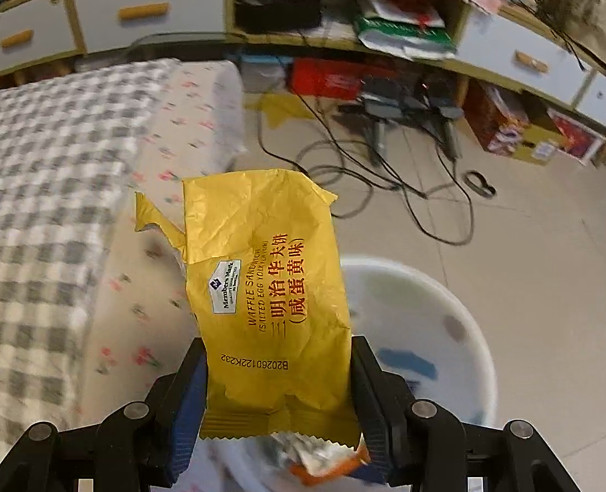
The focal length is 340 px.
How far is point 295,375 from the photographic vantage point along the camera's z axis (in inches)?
4.04

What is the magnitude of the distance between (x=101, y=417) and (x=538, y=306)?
749mm

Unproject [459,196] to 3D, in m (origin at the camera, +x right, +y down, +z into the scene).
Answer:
(0.360, -0.115, 0.719)

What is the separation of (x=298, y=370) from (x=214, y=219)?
0.069 meters

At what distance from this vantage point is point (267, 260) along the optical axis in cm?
11.8

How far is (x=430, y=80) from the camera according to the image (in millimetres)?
762

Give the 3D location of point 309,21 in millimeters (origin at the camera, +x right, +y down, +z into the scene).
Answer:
(23, -507, 647)

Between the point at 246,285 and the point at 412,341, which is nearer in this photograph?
the point at 246,285

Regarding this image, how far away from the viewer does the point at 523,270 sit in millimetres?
629

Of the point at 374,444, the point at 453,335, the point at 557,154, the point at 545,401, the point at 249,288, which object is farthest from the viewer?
the point at 557,154

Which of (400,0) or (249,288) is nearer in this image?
(249,288)

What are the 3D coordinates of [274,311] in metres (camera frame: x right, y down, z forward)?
(-0.009, 0.021, 0.109)

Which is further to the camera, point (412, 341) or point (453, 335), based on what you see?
point (412, 341)

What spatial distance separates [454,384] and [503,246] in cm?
55.2

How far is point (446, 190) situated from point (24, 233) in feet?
2.505

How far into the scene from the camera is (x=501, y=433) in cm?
6.6

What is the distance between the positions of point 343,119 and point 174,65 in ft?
1.767

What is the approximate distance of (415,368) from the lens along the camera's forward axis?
28.5 centimetres

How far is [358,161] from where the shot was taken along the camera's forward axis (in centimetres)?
73.5

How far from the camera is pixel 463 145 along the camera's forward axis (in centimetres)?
83.4

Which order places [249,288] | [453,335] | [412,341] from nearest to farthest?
[249,288], [453,335], [412,341]

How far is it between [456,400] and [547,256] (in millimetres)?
655

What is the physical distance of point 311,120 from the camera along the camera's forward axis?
79.9 centimetres
